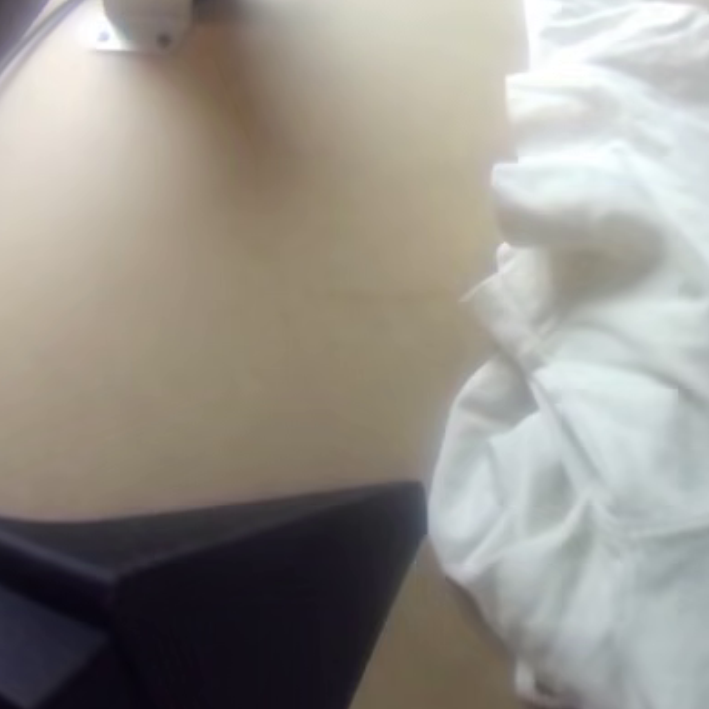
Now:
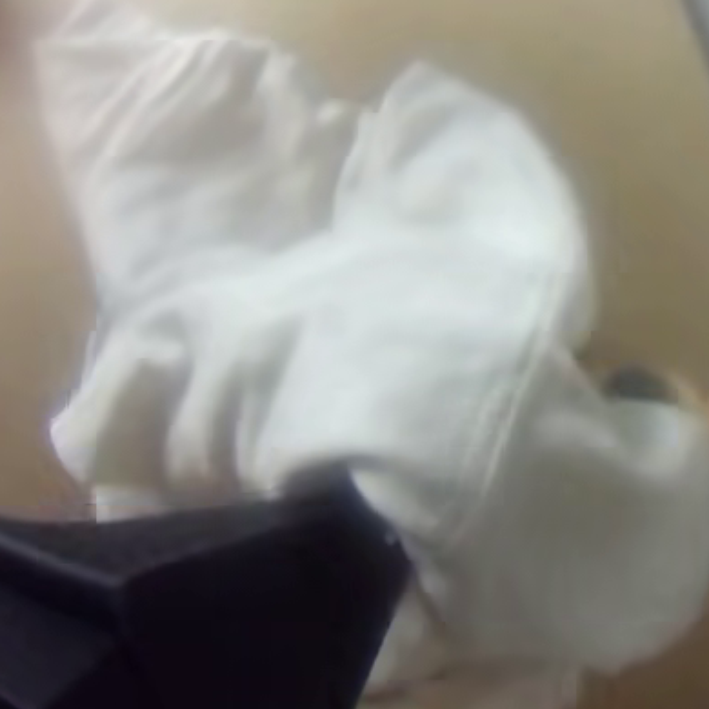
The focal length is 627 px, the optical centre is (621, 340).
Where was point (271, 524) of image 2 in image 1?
on the gripper
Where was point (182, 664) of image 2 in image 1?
on the gripper
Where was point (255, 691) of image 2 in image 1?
on the gripper
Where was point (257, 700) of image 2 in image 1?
on the gripper
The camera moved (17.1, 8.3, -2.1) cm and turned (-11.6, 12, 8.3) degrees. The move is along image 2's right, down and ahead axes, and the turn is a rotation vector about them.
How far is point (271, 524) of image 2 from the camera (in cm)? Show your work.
Match in image 1: it moves with the camera, so can't triangulate
Depth by eye ≈ 6.6 cm
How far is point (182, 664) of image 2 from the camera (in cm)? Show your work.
Match in image 1: it moves with the camera, so can't triangulate
Depth by eye ≈ 4.5 cm
